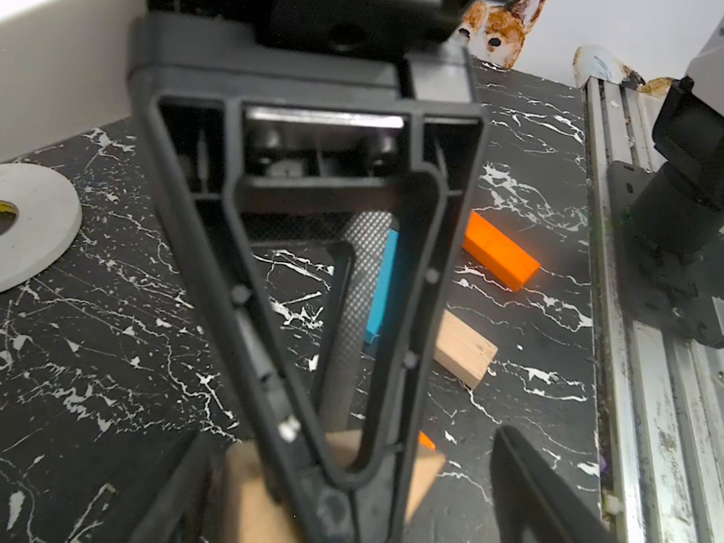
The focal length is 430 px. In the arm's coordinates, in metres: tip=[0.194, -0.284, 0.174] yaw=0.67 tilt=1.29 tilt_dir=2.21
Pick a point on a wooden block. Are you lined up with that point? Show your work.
Wooden block: pixel (465, 352)
Spot straight below the gripper: (354, 449)
Gap right in the image ≈ 0.092 m
Gap up in the image ≈ 0.112 m
Image right, in the arm's axes = (cos(yaw), sin(yaw)) = (cos(0.67), sin(0.67)) = (0.784, 0.621)
Image up, in the arm's axes = (-sin(yaw), cos(yaw)) = (-0.621, 0.784)
Move = gap right · image right + gap up · image up = 0.092 · (0.784, 0.621) + 0.112 · (-0.621, 0.784) = (0.003, 0.145) m
Target = tip + move = (0.194, -0.284) + (0.003, 0.145) = (0.197, -0.139) m
Distance to move = √(0.003² + 0.145²) = 0.145 m
Lined up (within 0.02 m)? 0.145 ≥ 0.02, so no
